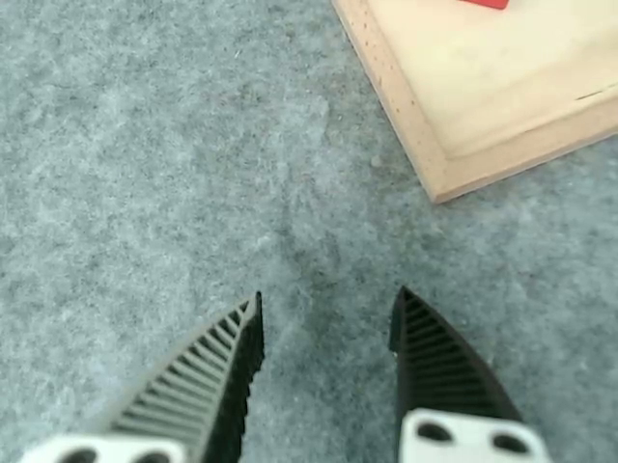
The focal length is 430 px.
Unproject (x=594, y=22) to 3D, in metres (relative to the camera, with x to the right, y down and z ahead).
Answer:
(0.104, -0.076, 0.158)

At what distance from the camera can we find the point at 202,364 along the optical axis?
96 mm

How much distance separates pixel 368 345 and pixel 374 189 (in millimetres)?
55

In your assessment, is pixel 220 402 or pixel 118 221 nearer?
pixel 220 402

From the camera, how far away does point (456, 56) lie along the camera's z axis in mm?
163

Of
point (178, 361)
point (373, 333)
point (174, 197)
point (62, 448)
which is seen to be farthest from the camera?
point (174, 197)

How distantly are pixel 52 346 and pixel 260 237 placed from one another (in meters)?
0.086

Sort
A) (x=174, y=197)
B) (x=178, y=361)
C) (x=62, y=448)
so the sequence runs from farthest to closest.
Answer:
1. (x=174, y=197)
2. (x=178, y=361)
3. (x=62, y=448)

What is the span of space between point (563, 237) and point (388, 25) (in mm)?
101

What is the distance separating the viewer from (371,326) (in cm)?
14.8

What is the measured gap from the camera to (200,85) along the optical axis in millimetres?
178

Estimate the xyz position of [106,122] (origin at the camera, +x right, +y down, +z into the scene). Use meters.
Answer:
(-0.083, -0.044, 0.179)

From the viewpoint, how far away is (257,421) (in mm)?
146

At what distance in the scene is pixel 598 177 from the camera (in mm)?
148

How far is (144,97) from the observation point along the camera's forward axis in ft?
0.591

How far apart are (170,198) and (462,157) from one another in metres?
0.109

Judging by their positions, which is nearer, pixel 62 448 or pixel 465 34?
pixel 62 448

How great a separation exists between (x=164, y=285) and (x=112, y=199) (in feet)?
0.137

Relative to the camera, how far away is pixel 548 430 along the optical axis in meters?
0.133

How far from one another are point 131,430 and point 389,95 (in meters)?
0.132

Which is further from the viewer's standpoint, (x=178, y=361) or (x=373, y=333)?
(x=373, y=333)

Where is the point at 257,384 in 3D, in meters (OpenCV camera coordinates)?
(-0.018, 0.052, 0.149)

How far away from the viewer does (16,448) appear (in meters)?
0.154
